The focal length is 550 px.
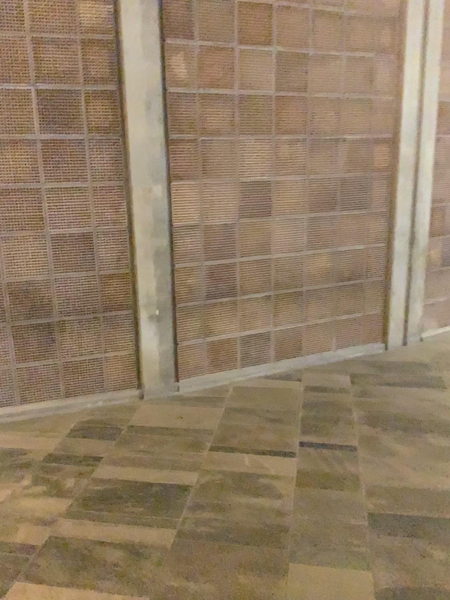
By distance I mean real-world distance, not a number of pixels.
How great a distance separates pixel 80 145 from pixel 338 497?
2219mm

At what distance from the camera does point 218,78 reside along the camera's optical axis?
3.23 m

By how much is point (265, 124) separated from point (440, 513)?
2.36 metres

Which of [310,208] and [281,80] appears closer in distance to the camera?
[281,80]

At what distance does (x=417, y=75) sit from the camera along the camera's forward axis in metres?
3.81

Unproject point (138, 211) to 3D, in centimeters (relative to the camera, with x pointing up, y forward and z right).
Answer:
(51, 320, -50)

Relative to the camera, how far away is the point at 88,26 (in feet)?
9.52

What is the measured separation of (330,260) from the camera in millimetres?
3863

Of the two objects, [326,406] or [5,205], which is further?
[326,406]

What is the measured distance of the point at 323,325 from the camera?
13.0ft

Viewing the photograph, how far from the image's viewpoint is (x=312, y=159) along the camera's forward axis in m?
3.62

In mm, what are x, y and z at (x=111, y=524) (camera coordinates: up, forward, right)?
(-915, 2289, -462)

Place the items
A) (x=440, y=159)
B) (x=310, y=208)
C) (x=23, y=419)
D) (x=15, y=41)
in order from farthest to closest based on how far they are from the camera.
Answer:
(x=440, y=159) → (x=310, y=208) → (x=23, y=419) → (x=15, y=41)

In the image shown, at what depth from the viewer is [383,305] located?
13.6 feet

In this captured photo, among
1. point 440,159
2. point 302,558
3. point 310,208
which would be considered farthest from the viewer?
point 440,159

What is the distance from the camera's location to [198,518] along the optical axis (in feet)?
7.57

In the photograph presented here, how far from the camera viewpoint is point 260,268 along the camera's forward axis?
12.0ft

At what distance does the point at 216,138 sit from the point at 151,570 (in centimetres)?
235

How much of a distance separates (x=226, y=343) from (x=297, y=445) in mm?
996

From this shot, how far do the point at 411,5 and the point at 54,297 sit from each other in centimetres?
300

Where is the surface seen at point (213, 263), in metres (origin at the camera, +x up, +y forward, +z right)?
(0.23, 3.50, -0.07)

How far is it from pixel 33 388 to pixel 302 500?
1.72 metres

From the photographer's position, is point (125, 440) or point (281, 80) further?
point (281, 80)
